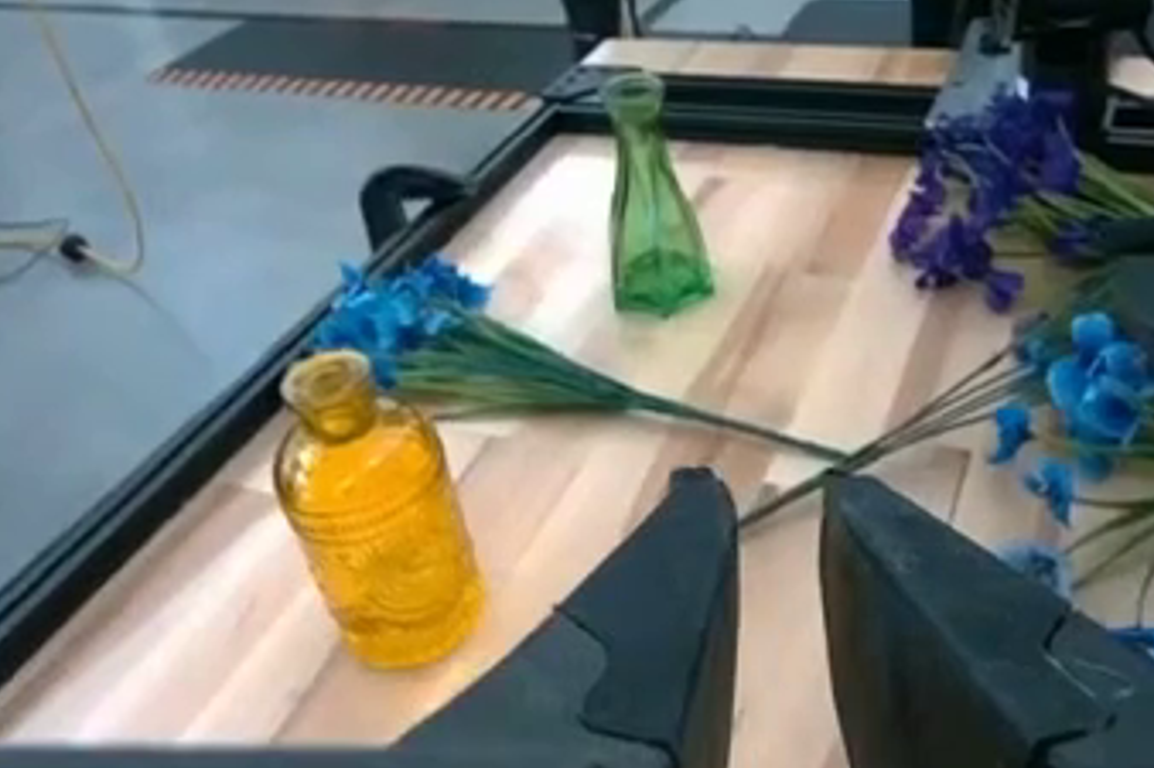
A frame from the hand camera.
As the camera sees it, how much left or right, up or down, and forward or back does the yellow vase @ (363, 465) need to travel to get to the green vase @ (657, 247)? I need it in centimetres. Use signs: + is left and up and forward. (-10.5, 9.6, 21.6)
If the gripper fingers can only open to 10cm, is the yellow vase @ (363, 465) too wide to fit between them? No
